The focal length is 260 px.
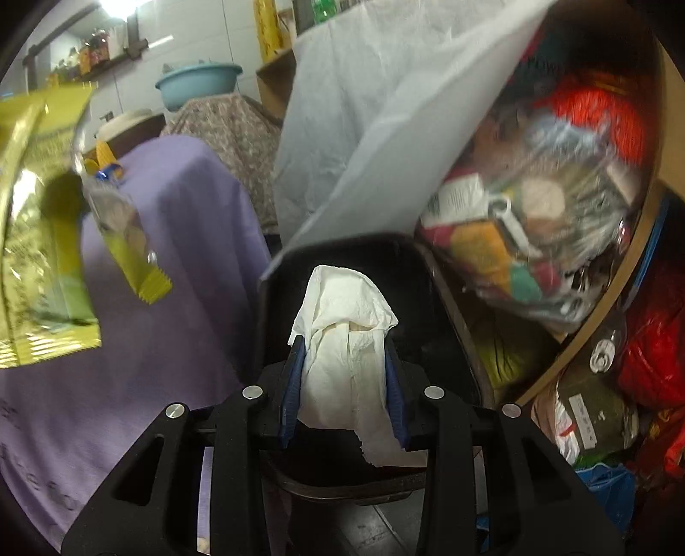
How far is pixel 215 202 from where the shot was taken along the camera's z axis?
265mm

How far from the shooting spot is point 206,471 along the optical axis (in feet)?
0.285

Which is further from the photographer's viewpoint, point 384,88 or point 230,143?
point 230,143

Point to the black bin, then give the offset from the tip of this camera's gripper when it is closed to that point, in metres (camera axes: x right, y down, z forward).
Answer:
(433, 300), offset (0.101, -0.010, 0.156)

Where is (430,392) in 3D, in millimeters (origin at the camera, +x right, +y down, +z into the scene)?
(28, 36, 74)

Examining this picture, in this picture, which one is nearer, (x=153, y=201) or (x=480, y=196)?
(x=153, y=201)

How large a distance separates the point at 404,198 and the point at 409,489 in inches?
10.73

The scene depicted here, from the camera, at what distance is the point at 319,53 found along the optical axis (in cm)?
41.2

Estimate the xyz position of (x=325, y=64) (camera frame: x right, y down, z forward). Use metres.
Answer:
(-0.036, -0.440, 0.415)

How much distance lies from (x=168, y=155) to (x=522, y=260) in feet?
1.488

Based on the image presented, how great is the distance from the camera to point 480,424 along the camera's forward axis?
63 millimetres

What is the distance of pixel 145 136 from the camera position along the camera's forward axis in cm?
57.8

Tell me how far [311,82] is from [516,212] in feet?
1.686

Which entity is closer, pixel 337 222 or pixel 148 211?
pixel 148 211

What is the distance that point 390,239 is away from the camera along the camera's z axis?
338 millimetres

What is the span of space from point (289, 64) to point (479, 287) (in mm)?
1134

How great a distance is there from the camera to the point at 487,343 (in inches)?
20.02

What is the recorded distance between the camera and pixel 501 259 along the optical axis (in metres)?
0.224
